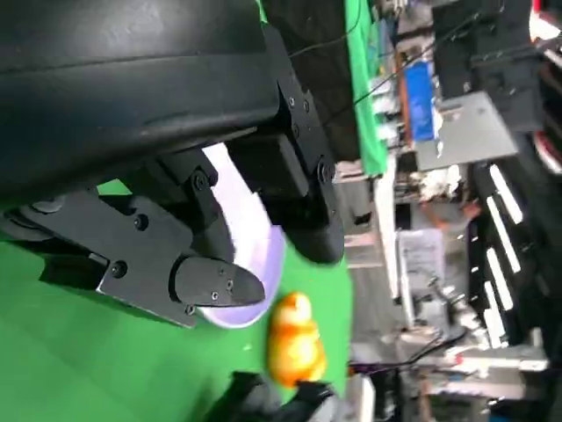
Depth ordering question: the plate at [264, 255] in front of pixel [549, 384] relative to the camera?

Yes

Pixel [385, 117] is how far from the camera? Roughly is fine. Answer in a sentence.

It's about 4 ft away.

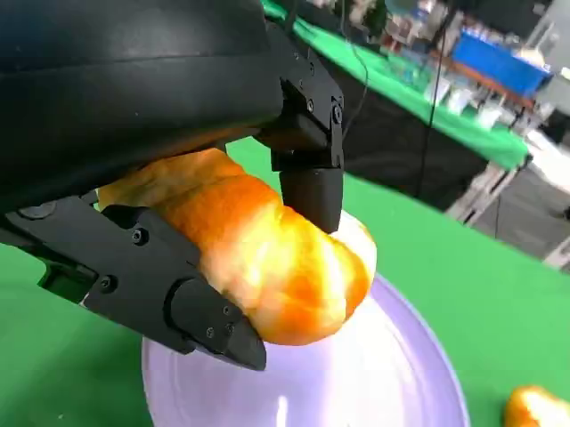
Depth ordering question: the plate at [384, 382] in front of pixel [418, 68] relative to the camera?

Yes

Pixel [503, 126] is how far from the camera? Roughly is fine. Answer in a sentence.

It's about 3 ft away.

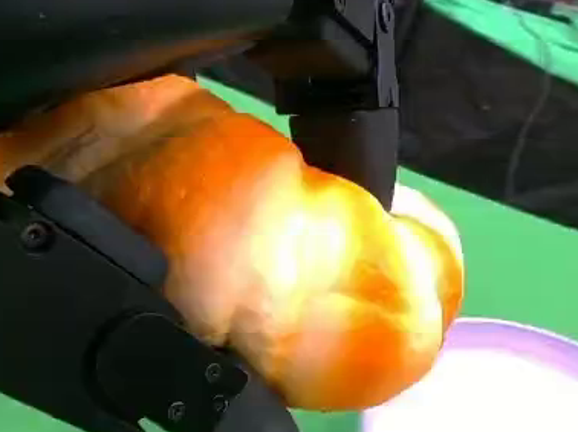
Depth ordering question: pixel [467, 67] in front of pixel [477, 238] relative to the camera?

No

Pixel [445, 365] is how far from the camera? Roughly is fine. Answer in a sentence.

It's about 1 ft away.

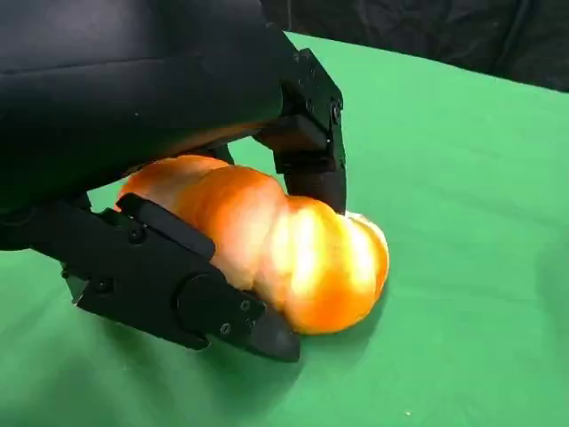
Depth ordering question: the bread at [293, 258] in front of pixel [556, 147] relative to the camera?

Yes

